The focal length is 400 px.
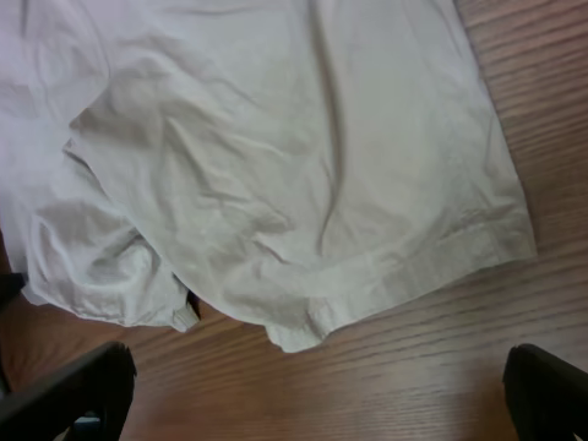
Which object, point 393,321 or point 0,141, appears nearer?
point 393,321

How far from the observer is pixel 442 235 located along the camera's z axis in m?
0.299

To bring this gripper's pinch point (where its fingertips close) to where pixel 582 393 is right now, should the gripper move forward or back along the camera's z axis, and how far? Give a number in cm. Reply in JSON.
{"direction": "back", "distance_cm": 2.9}

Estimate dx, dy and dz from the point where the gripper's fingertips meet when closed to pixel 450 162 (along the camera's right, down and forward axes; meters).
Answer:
(0.110, -0.077, 0.191)

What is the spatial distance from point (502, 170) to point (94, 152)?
31.1cm

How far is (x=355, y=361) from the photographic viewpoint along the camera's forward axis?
1.153ft

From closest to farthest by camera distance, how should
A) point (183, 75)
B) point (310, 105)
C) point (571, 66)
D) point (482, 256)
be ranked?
point (571, 66)
point (482, 256)
point (310, 105)
point (183, 75)

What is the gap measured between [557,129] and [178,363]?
41.4 centimetres

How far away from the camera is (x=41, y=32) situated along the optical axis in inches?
15.48

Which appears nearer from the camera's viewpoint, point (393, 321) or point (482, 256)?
point (482, 256)

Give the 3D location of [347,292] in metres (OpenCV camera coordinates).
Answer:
(0.046, 0.061, 0.335)

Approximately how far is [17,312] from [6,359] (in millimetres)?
85

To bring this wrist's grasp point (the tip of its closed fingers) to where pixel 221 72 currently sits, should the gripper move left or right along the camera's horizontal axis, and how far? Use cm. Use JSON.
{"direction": "left", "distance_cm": 6.8}

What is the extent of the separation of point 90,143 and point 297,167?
0.166 m

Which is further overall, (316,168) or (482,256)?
(316,168)

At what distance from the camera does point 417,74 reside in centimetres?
28.2

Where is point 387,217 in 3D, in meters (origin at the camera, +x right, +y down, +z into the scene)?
(0.075, -0.002, 0.313)

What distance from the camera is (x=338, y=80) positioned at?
306 mm

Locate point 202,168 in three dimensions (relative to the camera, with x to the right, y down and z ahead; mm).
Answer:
(-77, -44, 345)

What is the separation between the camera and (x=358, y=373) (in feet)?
1.157

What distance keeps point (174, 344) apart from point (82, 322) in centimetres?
13.3

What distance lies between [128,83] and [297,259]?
0.748 ft

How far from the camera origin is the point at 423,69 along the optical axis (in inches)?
11.02

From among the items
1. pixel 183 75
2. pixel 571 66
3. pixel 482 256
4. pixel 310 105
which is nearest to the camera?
pixel 571 66

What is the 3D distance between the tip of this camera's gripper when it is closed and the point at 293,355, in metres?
0.298

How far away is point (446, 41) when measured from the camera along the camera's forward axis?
0.885 feet

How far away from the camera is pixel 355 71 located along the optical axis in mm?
299
